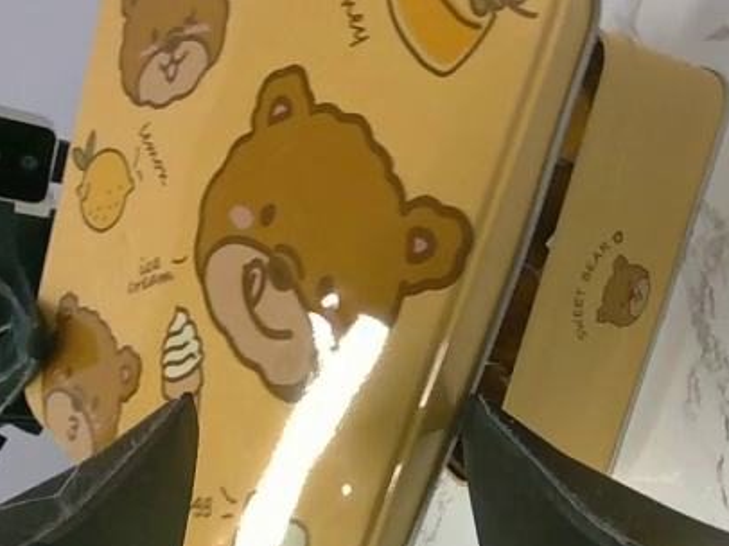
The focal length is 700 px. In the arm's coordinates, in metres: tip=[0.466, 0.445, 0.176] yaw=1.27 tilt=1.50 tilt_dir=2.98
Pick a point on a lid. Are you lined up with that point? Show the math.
Lid: pixel (324, 103)
Spot straight below the gripper: (358, 419)
Offset right in the image ≈ 0.024 m, after correcting for the viewing angle (in raw pixels, the point is left of the landing spot)
Offset up in the image ≈ 0.066 m
Image right, in the arm's axes = (cos(yaw), sin(yaw)) = (cos(1.27), sin(1.27)) = (0.296, 0.955)
Image up, in the arm's axes = (-sin(yaw), cos(yaw)) = (-0.955, 0.296)
Move = offset right × image right + offset up × image up = 0.024 × (0.296, 0.955) + 0.066 × (-0.955, 0.296) = (-0.056, 0.042) m
New position = tip + move = (0.466, 0.445) + (-0.056, 0.042) = (0.410, 0.487) m
Distance to move = √((-0.056)² + 0.042²) = 0.070 m
Lined up (within 0.02 m)? 0.070 ≥ 0.02, so no
